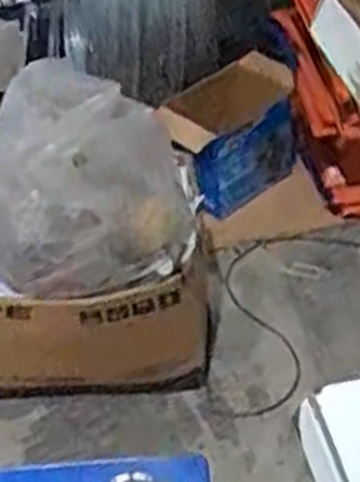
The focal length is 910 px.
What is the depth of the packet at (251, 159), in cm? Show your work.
Edges: (196, 208), (295, 140)
Actual size: about 25.5 cm
Size in pixels = sqrt((295 - 196)^2 + (208 - 140)^2) = 120 px
Distance from the camera = focal length * actual size / size in pixels = 910 * 25.5 / 120 = 193.4 cm
